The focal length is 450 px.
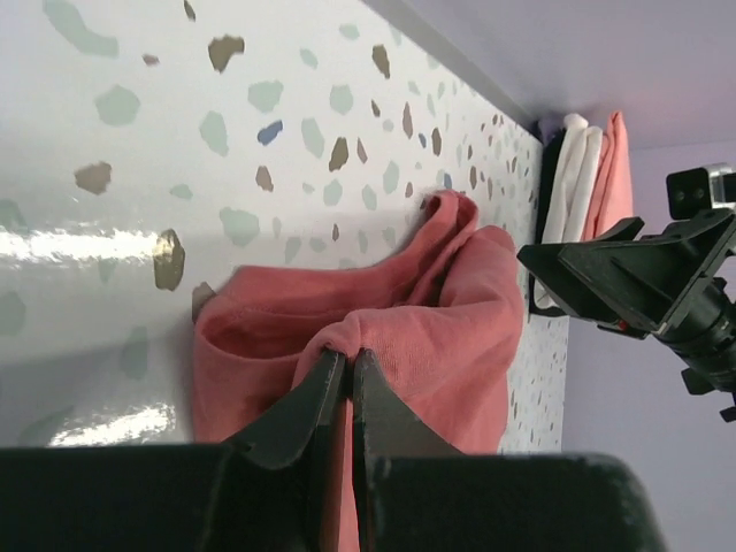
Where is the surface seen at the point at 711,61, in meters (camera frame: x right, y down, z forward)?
(0.293, -0.190, 0.386)

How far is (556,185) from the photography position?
1.688ft

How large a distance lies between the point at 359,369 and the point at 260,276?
0.08 meters

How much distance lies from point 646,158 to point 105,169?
81.4 cm

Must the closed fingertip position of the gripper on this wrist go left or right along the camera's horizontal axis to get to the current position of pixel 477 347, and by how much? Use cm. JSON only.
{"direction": "right", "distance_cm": 5.3}

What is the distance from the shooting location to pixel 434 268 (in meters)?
0.28

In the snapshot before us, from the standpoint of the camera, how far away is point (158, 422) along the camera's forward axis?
0.15 metres

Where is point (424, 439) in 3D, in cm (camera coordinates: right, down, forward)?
(0.8, 2.7, 7.6)

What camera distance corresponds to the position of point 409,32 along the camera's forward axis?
0.28 metres

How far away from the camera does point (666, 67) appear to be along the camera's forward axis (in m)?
0.40

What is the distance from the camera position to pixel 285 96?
0.19 metres

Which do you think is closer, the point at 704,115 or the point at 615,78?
the point at 615,78

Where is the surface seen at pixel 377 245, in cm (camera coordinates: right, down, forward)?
(0.1, -2.0, 25.8)

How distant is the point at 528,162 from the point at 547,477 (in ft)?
1.69

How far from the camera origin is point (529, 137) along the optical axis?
1.637 ft

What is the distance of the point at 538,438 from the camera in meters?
0.63

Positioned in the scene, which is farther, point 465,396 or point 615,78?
point 615,78

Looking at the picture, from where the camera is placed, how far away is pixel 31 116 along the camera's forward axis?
11.8 cm

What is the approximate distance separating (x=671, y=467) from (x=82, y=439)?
0.87 m

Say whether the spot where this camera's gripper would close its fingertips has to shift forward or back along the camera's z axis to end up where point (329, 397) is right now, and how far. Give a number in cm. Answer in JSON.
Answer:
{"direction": "back", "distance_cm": 5.1}

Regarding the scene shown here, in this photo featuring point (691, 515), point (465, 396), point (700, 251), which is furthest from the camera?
point (691, 515)

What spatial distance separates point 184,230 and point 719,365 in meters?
0.39

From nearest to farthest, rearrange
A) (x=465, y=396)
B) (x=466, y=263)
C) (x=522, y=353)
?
(x=465, y=396) < (x=466, y=263) < (x=522, y=353)

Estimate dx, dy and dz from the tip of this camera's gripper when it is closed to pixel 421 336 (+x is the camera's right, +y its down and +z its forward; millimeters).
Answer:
(25, -3, 19)

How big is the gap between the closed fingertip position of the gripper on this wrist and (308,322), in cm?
4.4

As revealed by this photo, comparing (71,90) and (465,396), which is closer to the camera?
(71,90)

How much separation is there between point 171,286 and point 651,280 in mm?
296
